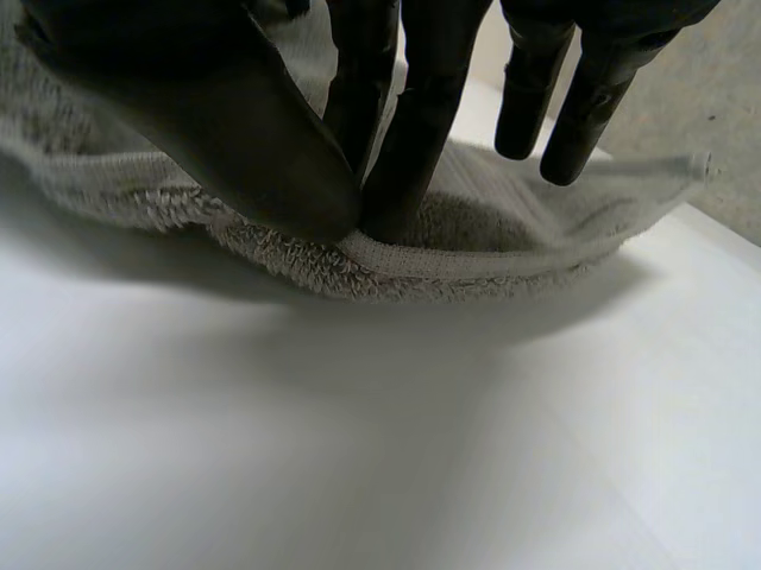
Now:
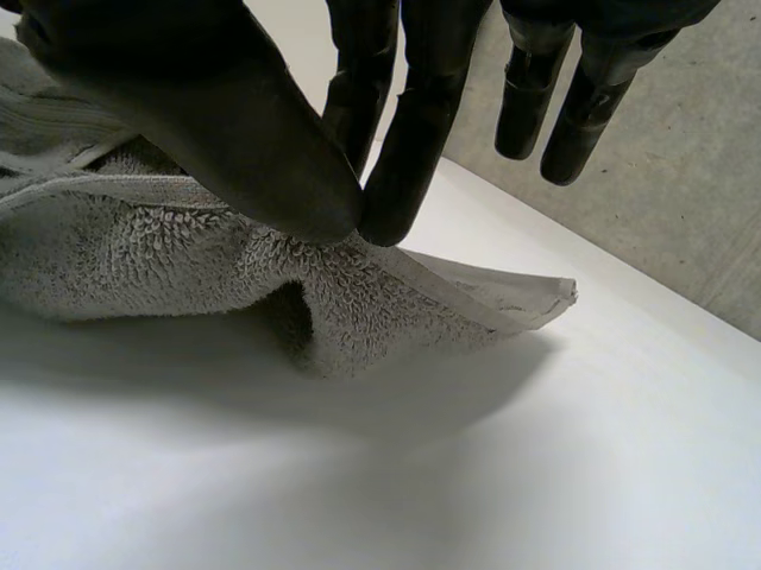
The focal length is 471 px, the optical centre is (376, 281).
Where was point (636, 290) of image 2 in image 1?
[741, 252]
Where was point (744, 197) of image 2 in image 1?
out of view
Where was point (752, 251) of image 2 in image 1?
out of view
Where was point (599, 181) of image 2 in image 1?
[703, 129]
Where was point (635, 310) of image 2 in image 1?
[746, 271]
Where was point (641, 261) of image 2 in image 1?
[743, 224]
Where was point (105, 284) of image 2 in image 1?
hidden
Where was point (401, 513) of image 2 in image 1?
[520, 448]
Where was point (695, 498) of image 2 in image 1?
out of view
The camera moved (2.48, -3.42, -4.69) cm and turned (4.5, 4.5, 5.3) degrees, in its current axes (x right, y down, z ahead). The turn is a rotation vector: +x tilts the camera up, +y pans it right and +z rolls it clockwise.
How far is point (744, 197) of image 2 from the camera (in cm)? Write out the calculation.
Match in image 1: out of view, so can't triangulate
Estimated depth ≈ 55.4 cm
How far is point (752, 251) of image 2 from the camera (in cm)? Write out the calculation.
Match in image 1: out of view, so can't triangulate
Estimated depth ≈ 54.9 cm
